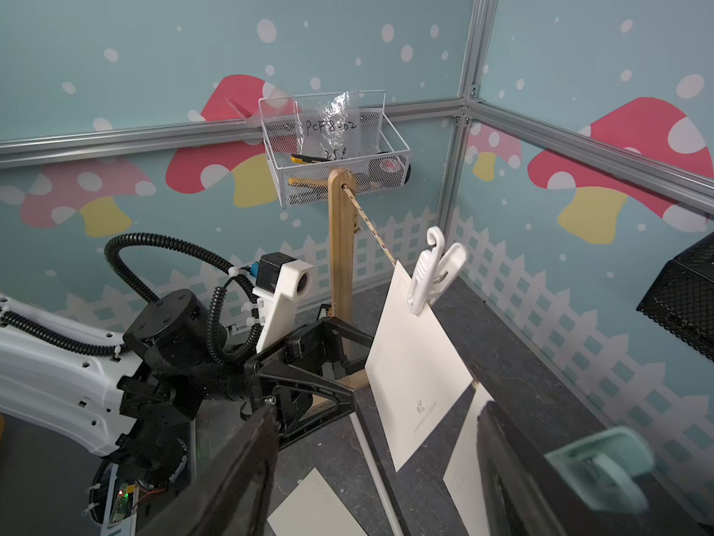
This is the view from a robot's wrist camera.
How far must the jaws travel forward to reach the level of the white clothespin at column 438, row 269? 10.4 cm
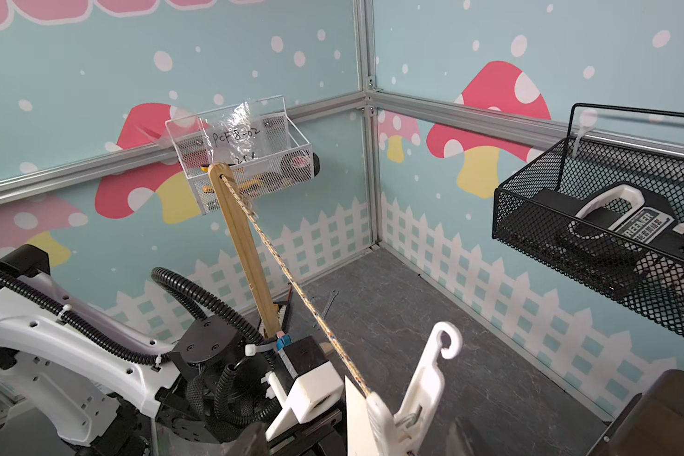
How far must the jaws travel forward to reach the level of the white clothespin at column 399, row 431? 3.8 cm
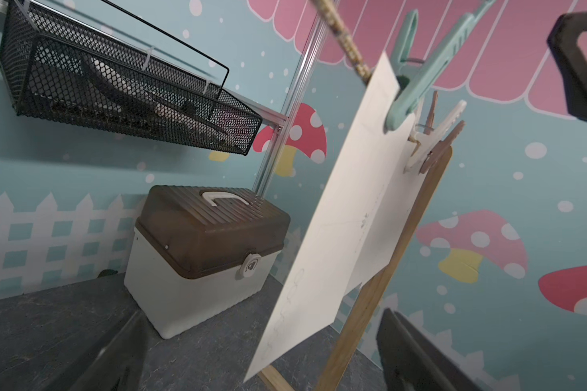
How far must the jaws travel forward to reach the level of the green clothespin? 6.8 cm
